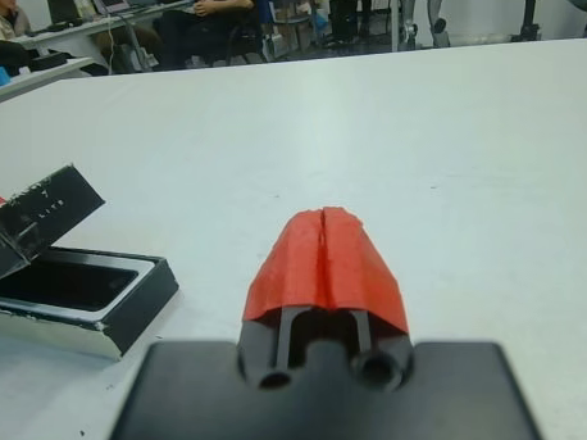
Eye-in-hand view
depth of pixel x=579, y=193
(Unit: cm) Roughly is fine. Just the number. 22
camera to the box at pixel x=114, y=313 distance pls
(Unit: cm) Roughly is fine. Just the number. 17
Are the camera and pixel x=108, y=14 separated by more than 150 centimeters? Return a boolean. true
